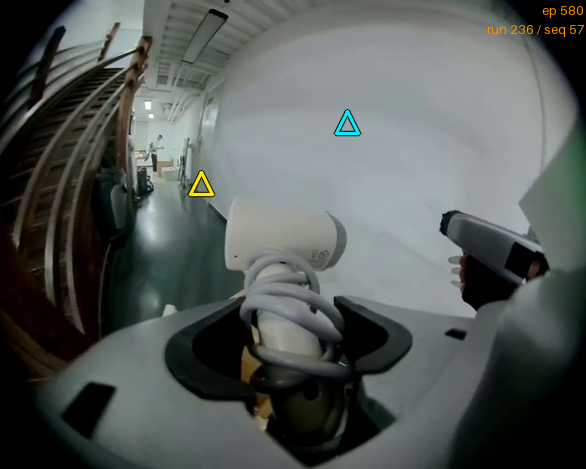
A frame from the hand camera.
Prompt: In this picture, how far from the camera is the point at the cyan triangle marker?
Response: 2.0 ft

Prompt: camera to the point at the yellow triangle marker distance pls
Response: 7.6 ft

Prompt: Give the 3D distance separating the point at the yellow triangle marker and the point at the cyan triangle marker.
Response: 8.9 ft

